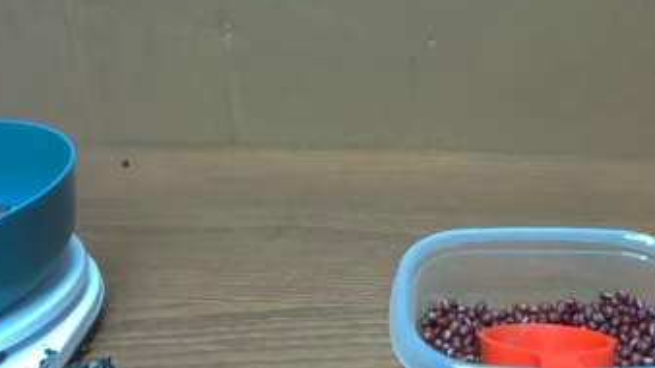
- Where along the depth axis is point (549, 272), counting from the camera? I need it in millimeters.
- 341 mm.
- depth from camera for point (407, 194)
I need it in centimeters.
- 54.0 cm.
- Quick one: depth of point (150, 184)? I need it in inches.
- 22.9 in.
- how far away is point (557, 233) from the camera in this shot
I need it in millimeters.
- 337 mm.
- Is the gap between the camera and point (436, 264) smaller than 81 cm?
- Yes.
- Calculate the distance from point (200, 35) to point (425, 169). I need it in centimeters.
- 24.2 cm.
